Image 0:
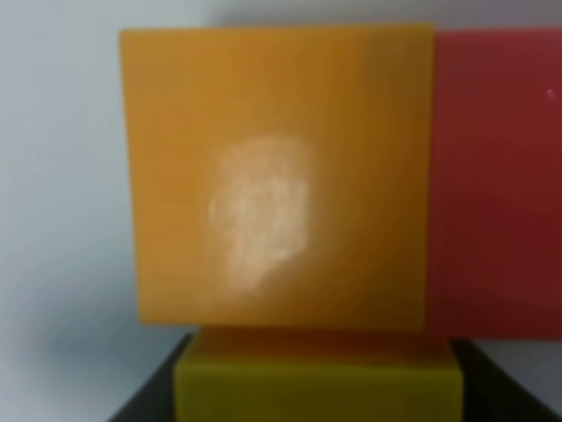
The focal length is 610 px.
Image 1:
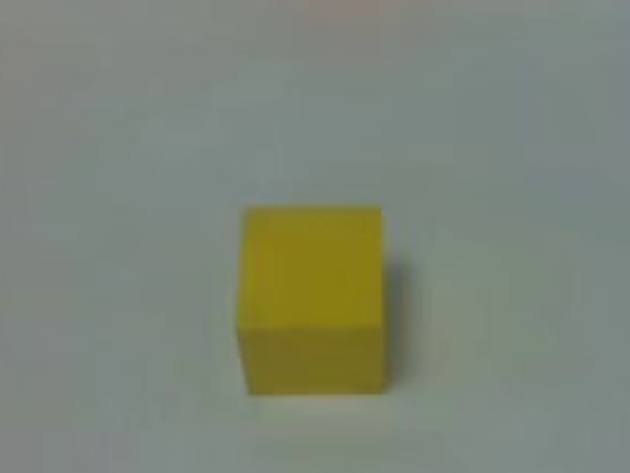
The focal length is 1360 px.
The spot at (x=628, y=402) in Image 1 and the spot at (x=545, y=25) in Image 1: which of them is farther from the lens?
The spot at (x=545, y=25) in Image 1
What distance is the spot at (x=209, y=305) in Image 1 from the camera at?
40.4 cm
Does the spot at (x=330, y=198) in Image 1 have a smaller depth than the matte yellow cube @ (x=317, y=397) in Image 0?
No
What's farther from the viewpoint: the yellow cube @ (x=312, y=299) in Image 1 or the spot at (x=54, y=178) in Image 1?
The spot at (x=54, y=178) in Image 1
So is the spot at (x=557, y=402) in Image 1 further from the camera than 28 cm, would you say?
Yes
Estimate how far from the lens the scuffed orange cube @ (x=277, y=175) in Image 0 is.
9.7 cm
